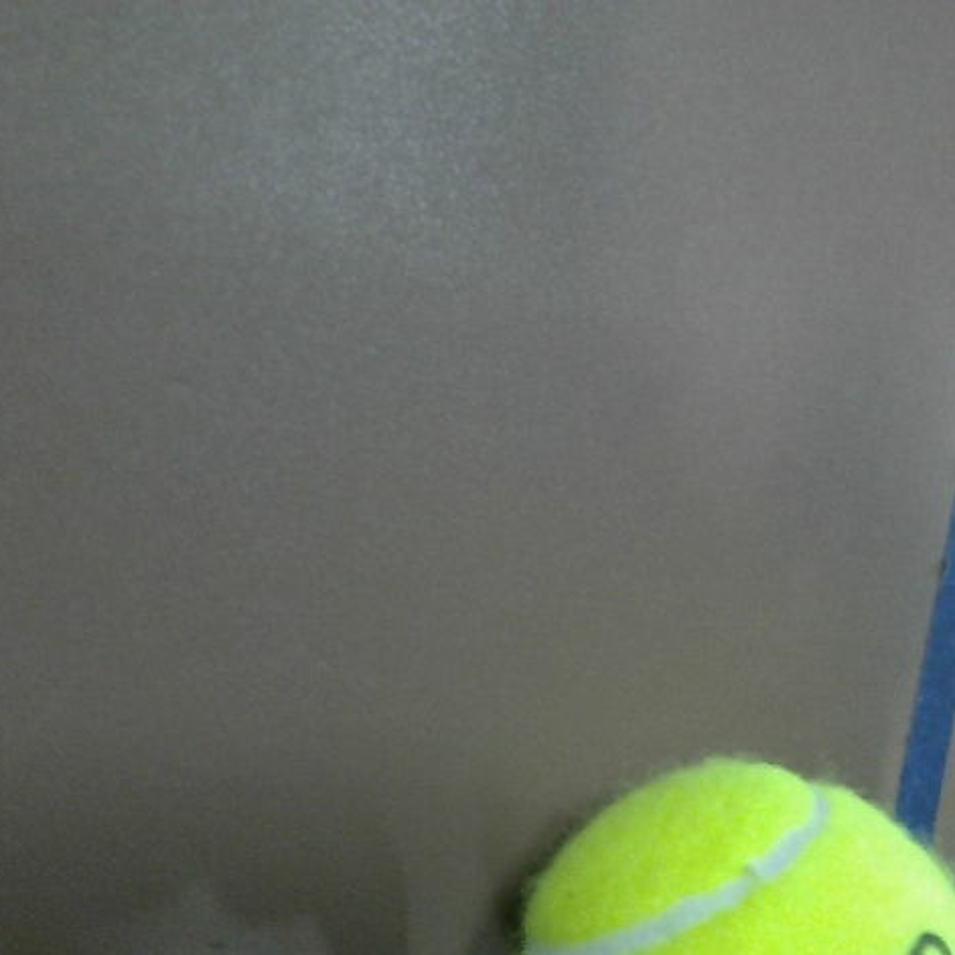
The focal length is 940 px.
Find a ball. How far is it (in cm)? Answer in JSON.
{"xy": [730, 866], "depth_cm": 11.8}
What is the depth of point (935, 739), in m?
0.18
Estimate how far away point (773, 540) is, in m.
0.17
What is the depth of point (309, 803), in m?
0.14
